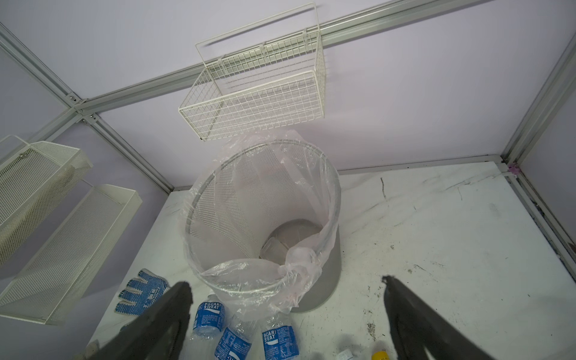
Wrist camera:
Query: For this image, is the camera closer to the point at (x=229, y=334) or not, when compared with the point at (x=260, y=280)? (Y/N)
Result: N
Query: Is the point at (x=278, y=295) nearer to the camera than the point at (x=164, y=322), or the other way round?
Result: the point at (x=164, y=322)
Query: Estimate the camera's range to the point at (x=128, y=275).
Result: 67.1 centimetres
Query: Let me know the depth of the point at (x=480, y=112).
Result: 48.3 centimetres
Query: distance camera the point at (x=177, y=346)
Result: 8.3 centimetres
